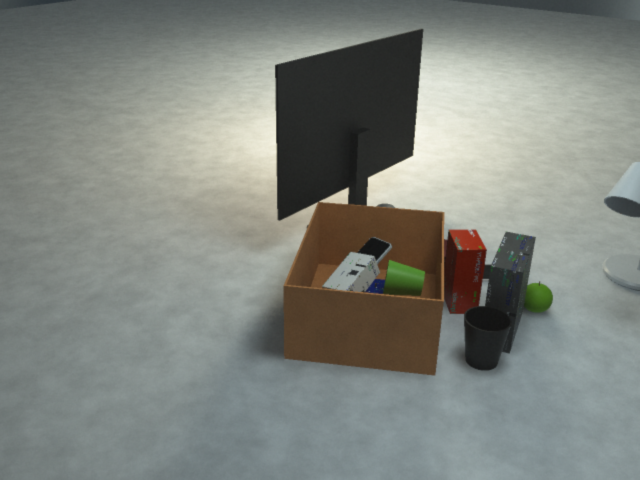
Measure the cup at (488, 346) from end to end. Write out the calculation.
Physical size ≈ 12.4 cm
Edge pixels: (488, 306), (488, 369)
Size in pixels = 369 − 306 = 63 px
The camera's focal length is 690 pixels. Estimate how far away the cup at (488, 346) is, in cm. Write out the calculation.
Distance = focal length × physical size / size in pixels = 690 × 12.4 / 63 = 135.8 cm
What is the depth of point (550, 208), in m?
2.05
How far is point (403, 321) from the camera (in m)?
1.29
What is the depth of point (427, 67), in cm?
367.8
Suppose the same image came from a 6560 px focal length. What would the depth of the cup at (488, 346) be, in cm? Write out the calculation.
Distance = focal length × physical size / size in pixels = 6560 × 12.4 / 63 = 1291.2 cm
